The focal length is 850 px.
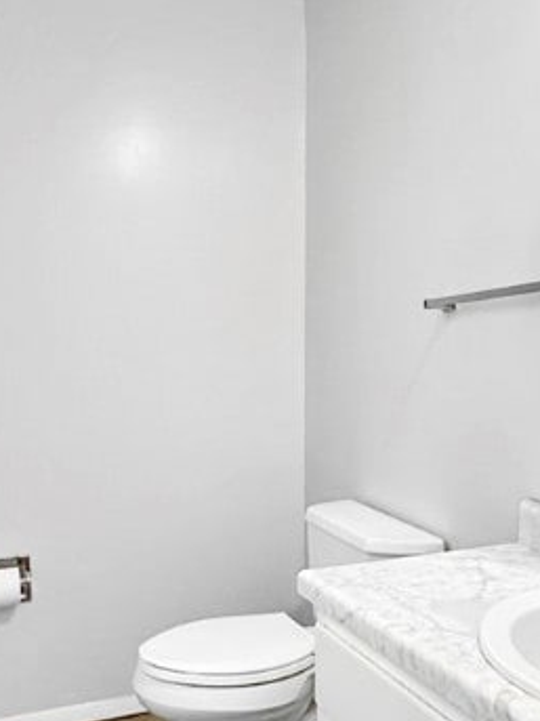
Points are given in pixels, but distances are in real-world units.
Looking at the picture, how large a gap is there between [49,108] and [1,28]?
0.74ft

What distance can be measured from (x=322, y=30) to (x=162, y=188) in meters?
0.68

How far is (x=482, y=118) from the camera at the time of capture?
6.48ft

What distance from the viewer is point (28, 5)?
265 centimetres

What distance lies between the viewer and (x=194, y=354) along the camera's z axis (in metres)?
2.78

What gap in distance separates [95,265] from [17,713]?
138cm

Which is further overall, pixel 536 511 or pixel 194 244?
pixel 194 244

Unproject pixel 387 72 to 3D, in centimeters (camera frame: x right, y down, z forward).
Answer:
(31, -73, 242)

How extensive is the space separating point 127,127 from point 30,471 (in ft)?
3.46

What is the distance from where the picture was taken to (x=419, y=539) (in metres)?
2.01

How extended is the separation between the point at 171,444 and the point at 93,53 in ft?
3.74

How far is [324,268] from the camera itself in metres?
2.78

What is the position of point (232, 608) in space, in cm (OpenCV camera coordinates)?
(-13, 84, 279)

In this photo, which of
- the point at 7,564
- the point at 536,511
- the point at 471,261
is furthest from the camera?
the point at 7,564

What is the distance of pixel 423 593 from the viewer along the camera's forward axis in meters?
1.32

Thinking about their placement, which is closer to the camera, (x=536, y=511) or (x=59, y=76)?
(x=536, y=511)

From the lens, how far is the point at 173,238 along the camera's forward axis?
9.09 ft

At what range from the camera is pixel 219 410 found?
110 inches

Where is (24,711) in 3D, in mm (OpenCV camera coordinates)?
(-762, 1076, 2505)

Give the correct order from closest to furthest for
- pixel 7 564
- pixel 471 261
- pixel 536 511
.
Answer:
1. pixel 536 511
2. pixel 471 261
3. pixel 7 564

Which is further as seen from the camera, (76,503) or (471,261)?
(76,503)

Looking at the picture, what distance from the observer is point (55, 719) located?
253cm

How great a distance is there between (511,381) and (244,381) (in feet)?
3.86
